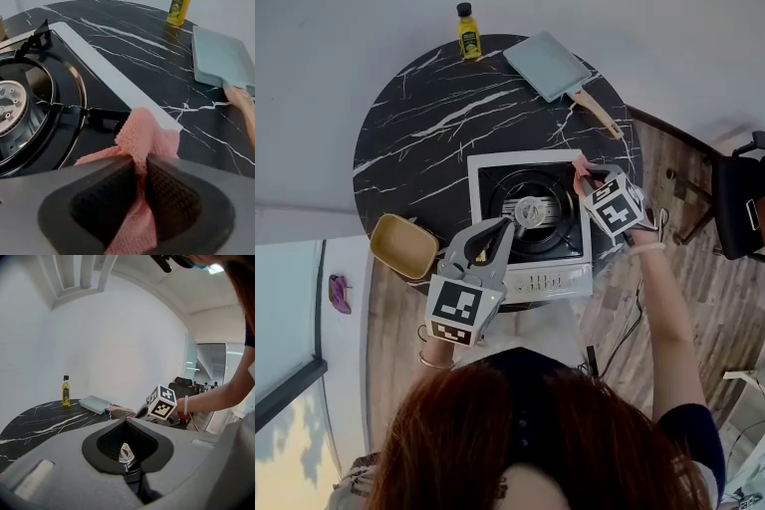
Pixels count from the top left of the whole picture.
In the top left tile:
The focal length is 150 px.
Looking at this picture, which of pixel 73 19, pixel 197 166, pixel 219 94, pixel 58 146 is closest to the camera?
pixel 197 166

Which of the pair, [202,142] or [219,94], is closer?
[202,142]

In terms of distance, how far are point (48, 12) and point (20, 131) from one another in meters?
0.472

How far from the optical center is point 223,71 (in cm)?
29.1

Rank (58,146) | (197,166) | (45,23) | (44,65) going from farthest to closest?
1. (45,23)
2. (44,65)
3. (58,146)
4. (197,166)

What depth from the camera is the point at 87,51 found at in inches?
7.24

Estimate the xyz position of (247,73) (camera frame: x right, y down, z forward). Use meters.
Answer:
(0.283, -0.110, 0.283)

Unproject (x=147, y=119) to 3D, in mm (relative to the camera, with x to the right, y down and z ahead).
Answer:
(15, -6, 118)

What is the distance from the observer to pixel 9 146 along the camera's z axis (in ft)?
0.400

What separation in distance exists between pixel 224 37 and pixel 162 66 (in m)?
0.237

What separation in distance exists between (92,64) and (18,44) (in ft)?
0.416

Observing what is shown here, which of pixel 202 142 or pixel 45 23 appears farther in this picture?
pixel 202 142

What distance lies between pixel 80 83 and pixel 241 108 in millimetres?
236

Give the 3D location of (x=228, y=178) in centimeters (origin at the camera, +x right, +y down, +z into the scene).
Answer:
(5.2, 3.0, 7.5)

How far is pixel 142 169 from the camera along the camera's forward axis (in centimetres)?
11.3

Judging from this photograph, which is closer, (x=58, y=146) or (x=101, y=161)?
(x=101, y=161)

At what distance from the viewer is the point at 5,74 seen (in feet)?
0.505

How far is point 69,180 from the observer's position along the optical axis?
0.080m

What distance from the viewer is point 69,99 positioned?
0.144 meters

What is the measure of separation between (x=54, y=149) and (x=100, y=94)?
0.218 ft

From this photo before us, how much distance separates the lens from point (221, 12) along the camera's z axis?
0.521 metres

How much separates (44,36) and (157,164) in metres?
0.227

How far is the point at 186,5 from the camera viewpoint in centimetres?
33.4
